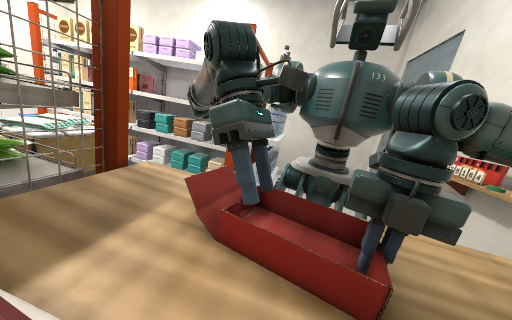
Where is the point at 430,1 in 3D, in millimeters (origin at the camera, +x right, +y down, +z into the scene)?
(2181, -1981, 2327)

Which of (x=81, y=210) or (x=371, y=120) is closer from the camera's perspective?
(x=81, y=210)

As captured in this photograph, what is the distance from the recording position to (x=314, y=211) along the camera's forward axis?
35.4 centimetres

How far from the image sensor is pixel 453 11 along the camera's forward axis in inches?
73.23

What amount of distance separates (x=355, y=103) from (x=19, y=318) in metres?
0.641

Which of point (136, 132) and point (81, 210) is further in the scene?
point (136, 132)

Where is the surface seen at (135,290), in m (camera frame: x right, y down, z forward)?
(-0.123, 0.133, 0.190)

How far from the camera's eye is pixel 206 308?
7.32 inches

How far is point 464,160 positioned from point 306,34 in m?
2.622

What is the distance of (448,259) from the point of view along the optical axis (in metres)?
0.347

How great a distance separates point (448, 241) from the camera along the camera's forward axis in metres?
0.202

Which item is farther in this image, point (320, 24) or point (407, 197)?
point (320, 24)

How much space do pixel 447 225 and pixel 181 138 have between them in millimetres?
1586

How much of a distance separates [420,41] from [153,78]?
317.7cm

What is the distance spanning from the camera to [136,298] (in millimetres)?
183

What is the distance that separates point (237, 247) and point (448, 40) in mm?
2857

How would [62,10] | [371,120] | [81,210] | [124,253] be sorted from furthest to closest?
[62,10] → [371,120] → [81,210] → [124,253]

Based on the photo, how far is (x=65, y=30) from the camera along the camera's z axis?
1.679 m

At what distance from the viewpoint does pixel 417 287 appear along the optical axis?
265 millimetres

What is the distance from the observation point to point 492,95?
1.268 meters

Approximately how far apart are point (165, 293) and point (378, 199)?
10.22 inches

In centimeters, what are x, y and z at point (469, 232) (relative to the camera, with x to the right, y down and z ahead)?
(138.2, 46.9, 120.5)

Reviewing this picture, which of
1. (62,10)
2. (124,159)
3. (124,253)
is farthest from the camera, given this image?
(62,10)
